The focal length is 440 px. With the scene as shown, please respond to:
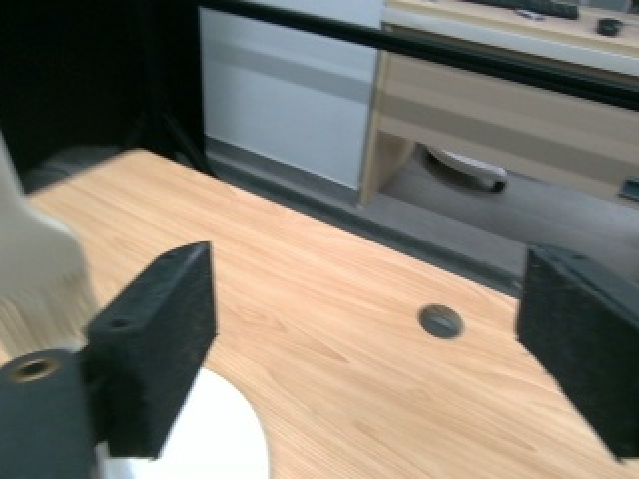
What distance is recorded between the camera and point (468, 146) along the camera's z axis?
142.8 centimetres

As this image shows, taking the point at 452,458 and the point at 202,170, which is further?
the point at 202,170

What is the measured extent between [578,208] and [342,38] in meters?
1.40

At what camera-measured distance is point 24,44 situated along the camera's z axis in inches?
53.79

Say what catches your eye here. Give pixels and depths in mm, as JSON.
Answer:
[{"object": "wooden desk", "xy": [546, 110], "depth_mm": 1250}]

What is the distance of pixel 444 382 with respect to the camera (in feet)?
1.34

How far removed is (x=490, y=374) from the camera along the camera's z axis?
0.42m

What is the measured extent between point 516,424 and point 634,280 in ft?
4.90

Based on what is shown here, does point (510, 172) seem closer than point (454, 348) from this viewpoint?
No

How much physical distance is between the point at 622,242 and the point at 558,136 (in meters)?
0.75

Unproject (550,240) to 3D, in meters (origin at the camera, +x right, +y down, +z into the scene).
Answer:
(0.910, 0.004, 1.683)

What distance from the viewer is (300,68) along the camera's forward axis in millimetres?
1572

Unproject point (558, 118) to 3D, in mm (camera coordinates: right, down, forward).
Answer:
(697, -353, 1244)

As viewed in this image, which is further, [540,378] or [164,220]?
[164,220]

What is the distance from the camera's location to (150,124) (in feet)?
5.15

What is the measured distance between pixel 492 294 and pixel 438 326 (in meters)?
0.09

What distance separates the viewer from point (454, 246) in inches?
63.20

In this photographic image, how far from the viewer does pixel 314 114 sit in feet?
5.39
